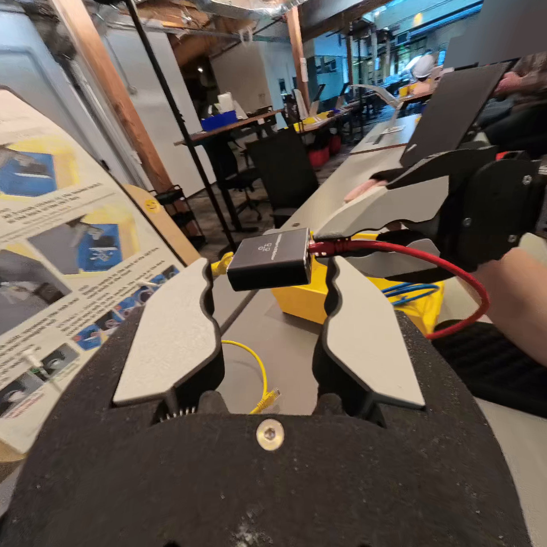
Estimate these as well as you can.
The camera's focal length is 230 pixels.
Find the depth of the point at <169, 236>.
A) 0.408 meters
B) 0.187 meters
A)

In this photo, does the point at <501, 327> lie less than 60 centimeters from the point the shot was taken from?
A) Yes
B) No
A)

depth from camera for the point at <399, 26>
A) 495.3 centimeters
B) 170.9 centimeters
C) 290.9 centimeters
A)

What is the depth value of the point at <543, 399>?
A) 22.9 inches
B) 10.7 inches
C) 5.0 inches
B)

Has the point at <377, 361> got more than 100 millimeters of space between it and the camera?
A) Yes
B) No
B)

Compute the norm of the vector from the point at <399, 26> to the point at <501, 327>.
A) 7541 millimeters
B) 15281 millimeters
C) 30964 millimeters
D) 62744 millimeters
A)

